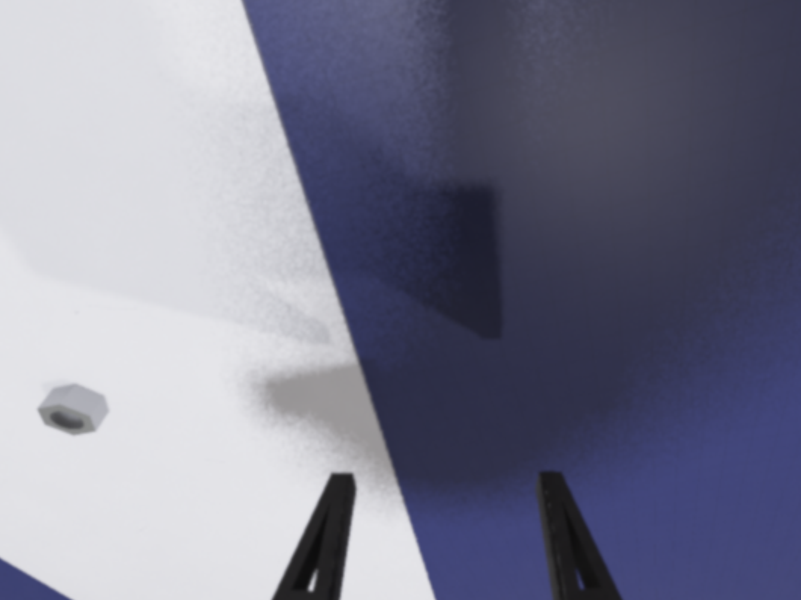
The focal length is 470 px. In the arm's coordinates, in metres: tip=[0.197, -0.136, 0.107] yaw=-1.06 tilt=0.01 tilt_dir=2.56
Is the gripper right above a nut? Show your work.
Nut: pixel (76, 404)
Going straight down, the gripper lands at: (446, 355)
Gap right in the image ≈ -0.121 m
Gap up in the image ≈ -0.014 m
Image right, in the arm's axes = (cos(yaw), sin(yaw)) = (cos(-1.06), sin(-1.06)) = (0.489, -0.872)
Image up, in the arm's axes = (-sin(yaw), cos(yaw)) = (0.872, 0.489)
Move = gap right * image right + gap up * image up = -0.121 * (0.489, -0.872) + (-0.014) * (0.872, 0.489) = (-0.071, 0.099) m
Target = tip + move = (0.197, -0.136) + (-0.071, 0.099) = (0.126, -0.037) m
Length of the move = sqrt((-0.071)^2 + 0.099^2) = 0.122 m
Lined up (within 0.02 m)? 0.122 >= 0.02, so no
